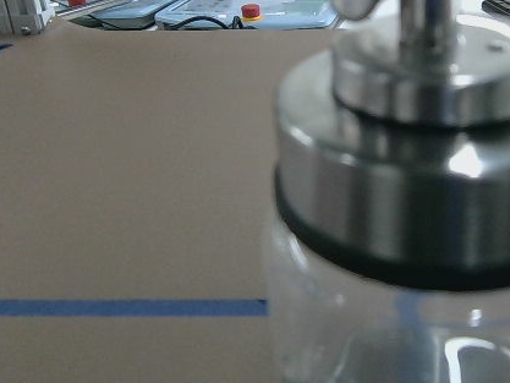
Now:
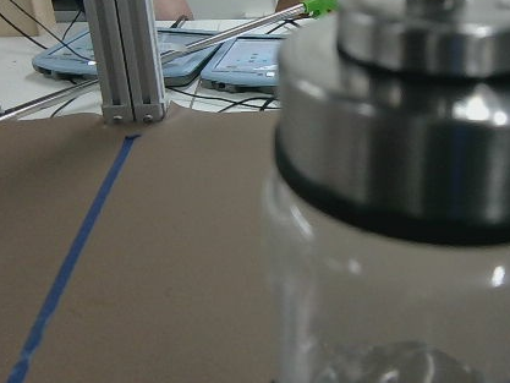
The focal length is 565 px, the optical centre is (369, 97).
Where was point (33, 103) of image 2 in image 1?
out of view
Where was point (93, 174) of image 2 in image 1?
out of view
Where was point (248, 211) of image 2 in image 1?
[64, 112]
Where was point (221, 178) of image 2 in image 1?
[62, 83]
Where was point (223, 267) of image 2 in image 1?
out of view
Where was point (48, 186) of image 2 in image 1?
out of view
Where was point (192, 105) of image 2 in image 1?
hidden
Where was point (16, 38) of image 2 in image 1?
out of view
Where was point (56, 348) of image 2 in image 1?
out of view
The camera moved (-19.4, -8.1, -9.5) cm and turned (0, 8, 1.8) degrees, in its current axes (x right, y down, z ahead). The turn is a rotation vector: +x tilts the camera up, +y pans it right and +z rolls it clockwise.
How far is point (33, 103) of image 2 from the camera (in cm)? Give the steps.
Same point in image 1: out of view, so can't triangulate
Depth by eye: about 86.5 cm
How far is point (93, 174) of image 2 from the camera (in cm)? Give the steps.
Same point in image 1: out of view, so can't triangulate
Depth by eye: about 55.1 cm
